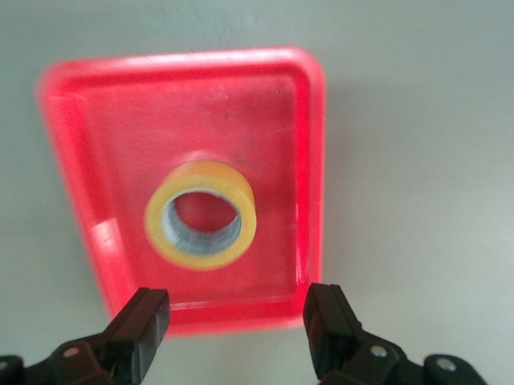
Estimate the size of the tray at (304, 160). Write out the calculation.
Physical size ≈ 26.8 cm
Edge pixels: (71, 201), (323, 185)
Apparent size = √((323 - 71)² + (201 - 185)²) = 253 px
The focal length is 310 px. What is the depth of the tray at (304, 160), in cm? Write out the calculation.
Depth = focal length × physical size / apparent size = 310 × 26.8 / 253 = 32.8 cm
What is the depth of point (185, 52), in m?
0.296
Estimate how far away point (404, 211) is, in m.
0.379
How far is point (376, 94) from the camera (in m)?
0.323
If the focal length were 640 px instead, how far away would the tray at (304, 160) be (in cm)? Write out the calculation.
Depth = focal length × physical size / apparent size = 640 × 26.8 / 253 = 67.8 cm
